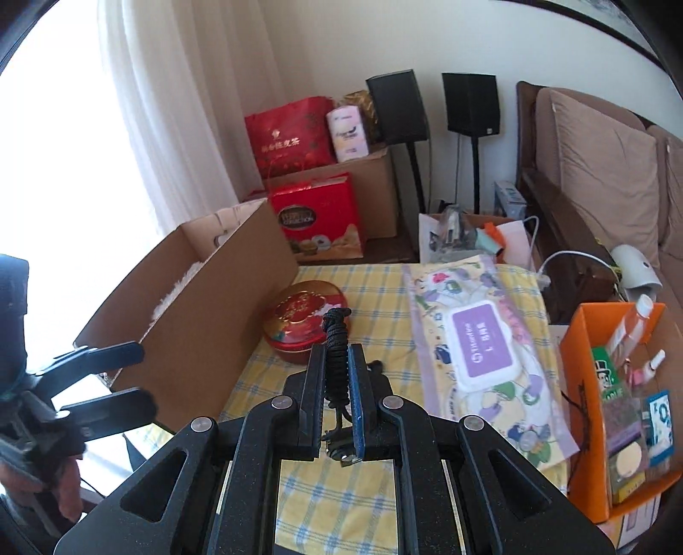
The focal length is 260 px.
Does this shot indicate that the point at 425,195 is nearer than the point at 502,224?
No

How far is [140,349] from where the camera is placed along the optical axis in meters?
0.166

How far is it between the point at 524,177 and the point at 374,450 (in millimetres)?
1033

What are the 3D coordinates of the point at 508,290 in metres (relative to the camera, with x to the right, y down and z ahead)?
(0.247, 0.010, 0.315)

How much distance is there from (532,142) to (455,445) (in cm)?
109.7

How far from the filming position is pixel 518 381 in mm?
200

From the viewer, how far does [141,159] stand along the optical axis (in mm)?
363

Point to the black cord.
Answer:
[337, 341]

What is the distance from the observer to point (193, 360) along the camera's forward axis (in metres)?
0.247

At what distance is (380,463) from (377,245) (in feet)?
2.212

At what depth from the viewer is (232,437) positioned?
6.7 cm

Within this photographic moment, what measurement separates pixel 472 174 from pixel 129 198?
1117mm

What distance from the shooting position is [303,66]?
0.799 meters

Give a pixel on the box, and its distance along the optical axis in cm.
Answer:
(205, 308), 26.8 cm

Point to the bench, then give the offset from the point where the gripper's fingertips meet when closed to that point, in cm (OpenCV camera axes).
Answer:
(384, 290), offset (7.2, -2.5, 25.5)

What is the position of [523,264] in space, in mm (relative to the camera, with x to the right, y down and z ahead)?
(537, -53, 603)

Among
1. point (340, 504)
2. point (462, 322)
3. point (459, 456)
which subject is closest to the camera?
point (459, 456)

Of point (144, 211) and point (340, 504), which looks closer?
point (340, 504)

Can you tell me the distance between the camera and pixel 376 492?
0.586 feet

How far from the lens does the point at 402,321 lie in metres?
0.331
